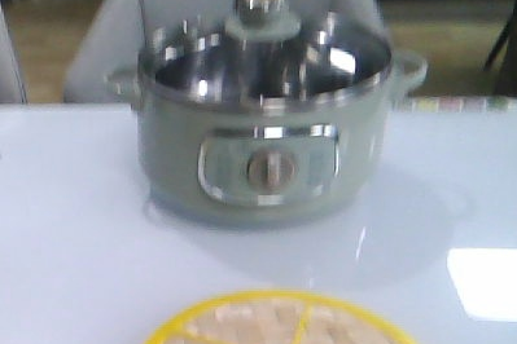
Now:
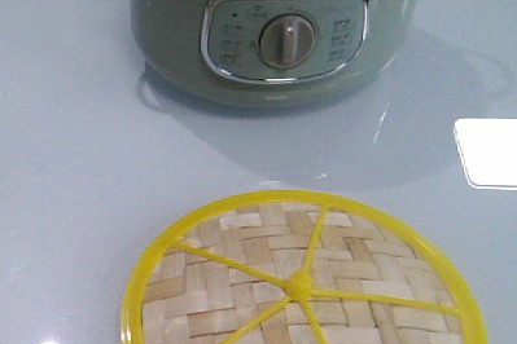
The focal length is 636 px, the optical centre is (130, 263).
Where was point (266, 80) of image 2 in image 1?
[254, 202]
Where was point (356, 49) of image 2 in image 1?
[331, 178]
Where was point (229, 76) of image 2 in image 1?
[223, 198]
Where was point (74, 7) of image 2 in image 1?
[89, 143]
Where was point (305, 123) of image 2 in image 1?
[291, 237]
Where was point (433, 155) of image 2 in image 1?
[406, 265]
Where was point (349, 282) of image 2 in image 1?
out of view
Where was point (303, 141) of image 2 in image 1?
[290, 252]
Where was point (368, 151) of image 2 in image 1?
[348, 261]
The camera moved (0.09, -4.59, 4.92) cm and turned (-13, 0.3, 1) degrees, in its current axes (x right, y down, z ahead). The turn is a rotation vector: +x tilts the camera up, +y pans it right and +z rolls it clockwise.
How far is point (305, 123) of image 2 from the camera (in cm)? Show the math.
Same point in image 1: (291, 237)
Lens distortion: small
With the camera's turn undone = (291, 237) rotated by (13, -0.3, -1) degrees = (291, 86)
Shift in y = 86 - 123 = -37 px
Pixels from centre = 86 - 263 = -177 px
Depth = (focal length × move down - pixels from centre × move ahead) / shift = (636 × (-4.59) - (-177) × 4.92) / (-37) = (-2919.24 - (-870.84)) / (-37) = -2048.4 / (-37) = 55.4 cm
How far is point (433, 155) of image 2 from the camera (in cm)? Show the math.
Same point in image 1: (406, 265)
Lens distortion: small
With the camera's turn undone = (406, 265) rotated by (13, -0.3, -1) degrees = (408, 113)
Shift in y = 113 - 155 = -42 px
Pixels from centre = 113 - 263 = -150 px
Depth = (focal length × move down - pixels from centre × move ahead) / shift = (636 × (-4.59) - (-150) × 4.92) / (-42) = (-2919.24 - (-738)) / (-42) = -2181.24 / (-42) = 51.9 cm
